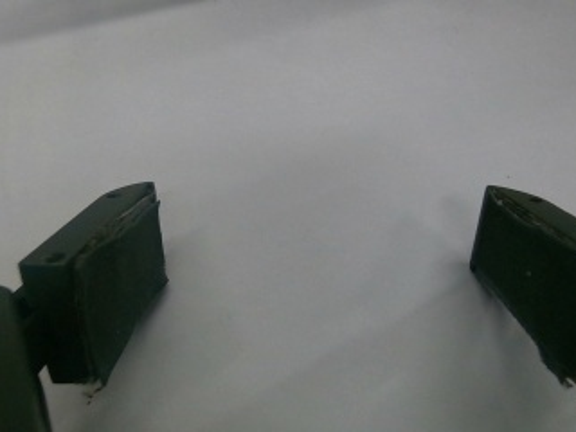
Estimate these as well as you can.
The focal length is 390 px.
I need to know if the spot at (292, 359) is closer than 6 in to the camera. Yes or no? Yes
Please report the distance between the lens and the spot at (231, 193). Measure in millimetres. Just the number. 119
